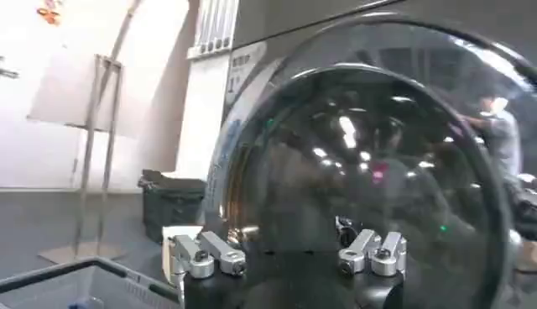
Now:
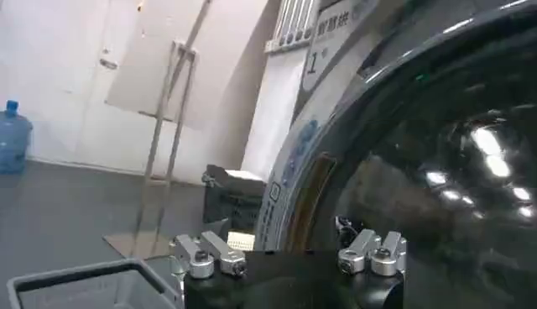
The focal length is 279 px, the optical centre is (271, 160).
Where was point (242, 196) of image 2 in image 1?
[182, 194]
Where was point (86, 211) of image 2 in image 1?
[7, 234]
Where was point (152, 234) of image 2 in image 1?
[93, 245]
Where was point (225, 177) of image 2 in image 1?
[162, 179]
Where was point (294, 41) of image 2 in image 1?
[215, 49]
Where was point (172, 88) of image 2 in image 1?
[100, 99]
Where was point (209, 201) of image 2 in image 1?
[148, 204]
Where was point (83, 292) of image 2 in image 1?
[45, 294]
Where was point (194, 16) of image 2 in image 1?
[116, 29]
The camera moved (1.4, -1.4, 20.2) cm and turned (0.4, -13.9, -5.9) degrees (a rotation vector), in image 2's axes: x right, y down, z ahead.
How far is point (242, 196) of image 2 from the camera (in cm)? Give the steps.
In image 1: (182, 194)
Lens distortion: small
Without the rotation = (182, 194) rotated by (-0.4, 13.9, 5.9) degrees = (249, 189)
Shift in x = 249 - 242 = 7 px, too small to triangulate
Estimated depth ≈ 139.9 cm
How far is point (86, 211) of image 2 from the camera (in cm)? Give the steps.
In image 1: (7, 234)
Lens distortion: small
Without the rotation = (7, 234) rotated by (-0.4, 13.9, 5.9) degrees = (108, 204)
Shift in x = 108 - 86 = 22 px
Pixels from centre = 108 - 271 = -163 px
Depth = (focal length · move right - pixels from centre · move ahead) / shift = (279 · 1.4 - (-163) · 20.2) / 22 = (390.6 - (-3292.6)) / 22 = 3683.2 / 22 = 167.4 cm
